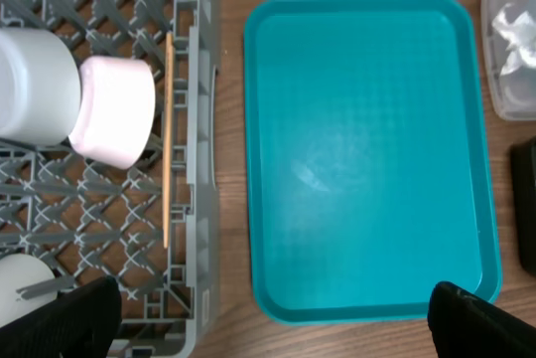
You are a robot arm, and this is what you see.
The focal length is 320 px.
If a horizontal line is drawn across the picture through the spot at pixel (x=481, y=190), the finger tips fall below it.
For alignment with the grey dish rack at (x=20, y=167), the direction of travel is left.
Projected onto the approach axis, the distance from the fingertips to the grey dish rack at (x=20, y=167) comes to 11.2in.
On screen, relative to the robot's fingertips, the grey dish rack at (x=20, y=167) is higher.
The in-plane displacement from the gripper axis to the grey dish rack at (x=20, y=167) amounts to 12.2in left and 3.4in down.
